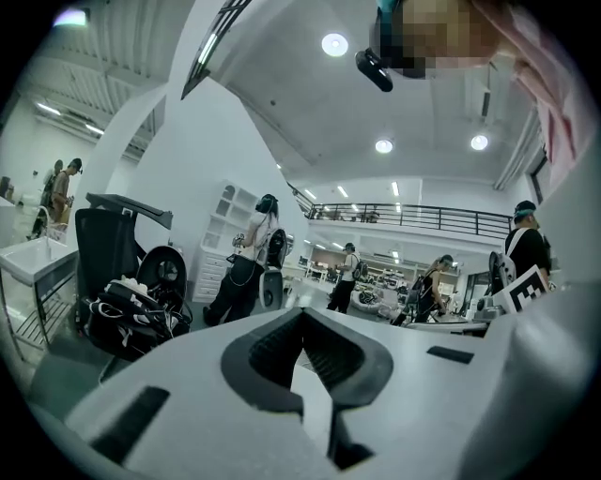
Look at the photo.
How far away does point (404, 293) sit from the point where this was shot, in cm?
341.5 centimetres
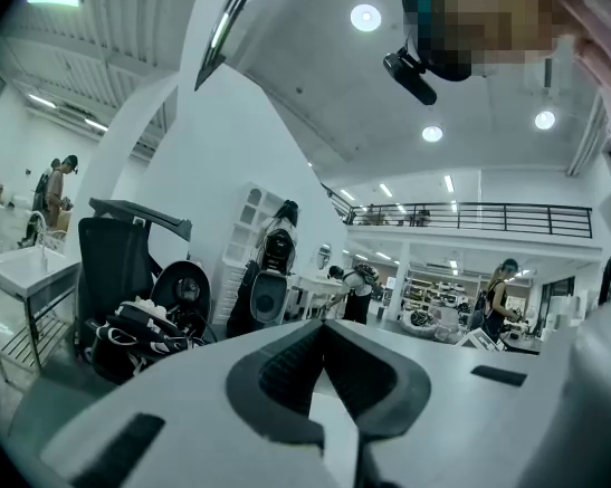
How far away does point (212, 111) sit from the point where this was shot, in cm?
188.0 centimetres
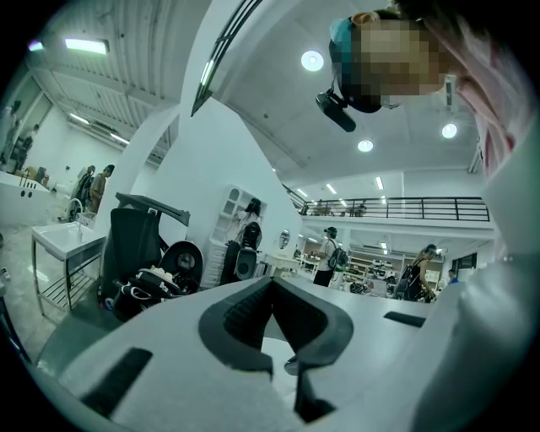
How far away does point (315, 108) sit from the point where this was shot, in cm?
366.1 centimetres
